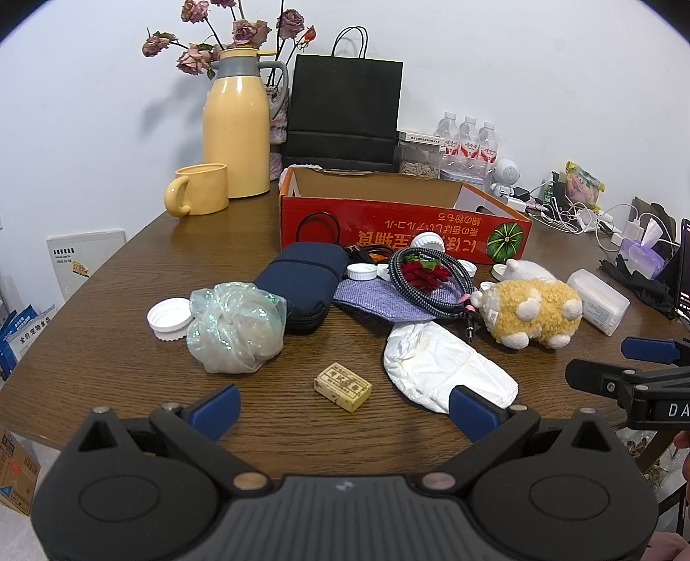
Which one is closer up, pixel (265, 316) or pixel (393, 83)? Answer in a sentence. Between pixel (265, 316) and pixel (393, 83), the one that comes first in depth is pixel (265, 316).
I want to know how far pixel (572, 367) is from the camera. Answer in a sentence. From the look of it, pixel (572, 367) is 0.155 metres from the camera.
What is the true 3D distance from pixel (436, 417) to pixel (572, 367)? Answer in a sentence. Measured point to point, pixel (436, 417) and pixel (572, 367) are 0.093 metres apart.
